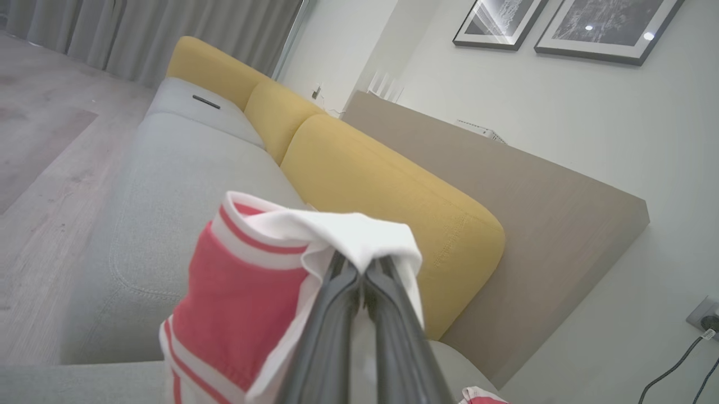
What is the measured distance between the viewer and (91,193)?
1.013 m

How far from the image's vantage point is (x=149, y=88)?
9.179 feet

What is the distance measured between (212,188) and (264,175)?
1.092 ft

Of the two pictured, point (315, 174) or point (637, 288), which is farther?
point (315, 174)

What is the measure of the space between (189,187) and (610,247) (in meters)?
1.068

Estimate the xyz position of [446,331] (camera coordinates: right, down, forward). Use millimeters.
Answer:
(289, 394, 902)

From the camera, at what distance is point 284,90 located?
1981 mm

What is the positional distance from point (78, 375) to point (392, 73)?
1.970 m

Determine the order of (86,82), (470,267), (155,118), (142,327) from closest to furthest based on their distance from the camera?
(142,327), (470,267), (155,118), (86,82)

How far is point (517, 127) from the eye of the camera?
118.2cm

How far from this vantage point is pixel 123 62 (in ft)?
8.527

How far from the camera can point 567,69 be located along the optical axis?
1075 millimetres

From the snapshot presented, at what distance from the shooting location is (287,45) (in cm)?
309.5

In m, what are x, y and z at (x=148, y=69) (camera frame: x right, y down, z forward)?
(-2.168, -1.484, 2.728)

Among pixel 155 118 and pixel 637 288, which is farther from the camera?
pixel 155 118

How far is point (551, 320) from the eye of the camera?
2.459 ft

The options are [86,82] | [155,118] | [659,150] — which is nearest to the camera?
[659,150]

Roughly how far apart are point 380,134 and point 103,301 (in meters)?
1.293

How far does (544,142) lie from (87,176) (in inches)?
73.63

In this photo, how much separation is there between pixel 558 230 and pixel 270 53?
3.492 metres

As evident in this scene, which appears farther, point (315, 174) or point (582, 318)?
point (315, 174)

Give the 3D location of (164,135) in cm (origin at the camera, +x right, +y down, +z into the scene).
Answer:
(-66.6, -26.8, 92.0)

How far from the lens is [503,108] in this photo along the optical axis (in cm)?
125.0
